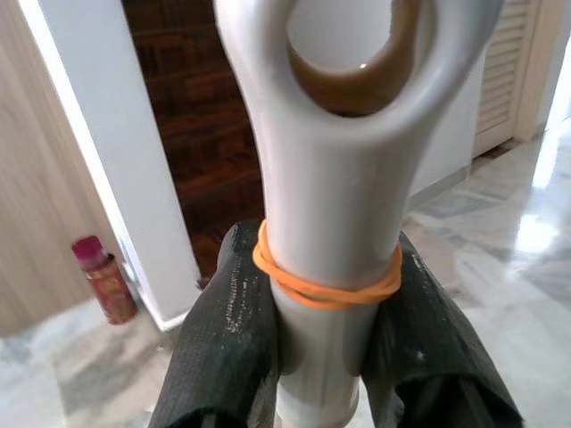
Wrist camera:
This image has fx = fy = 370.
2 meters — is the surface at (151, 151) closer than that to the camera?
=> yes
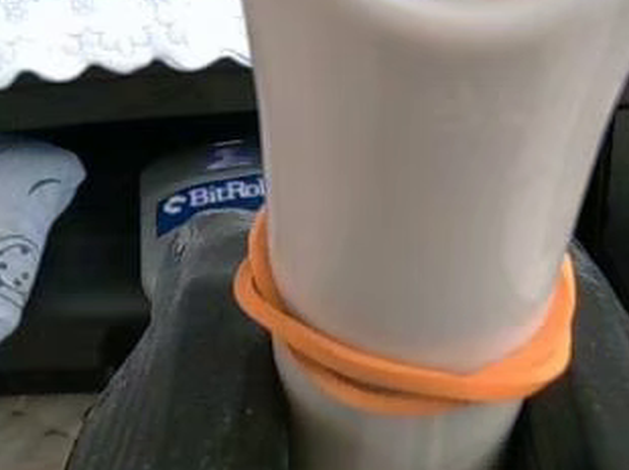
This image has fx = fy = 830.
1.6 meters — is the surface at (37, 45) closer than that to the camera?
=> yes
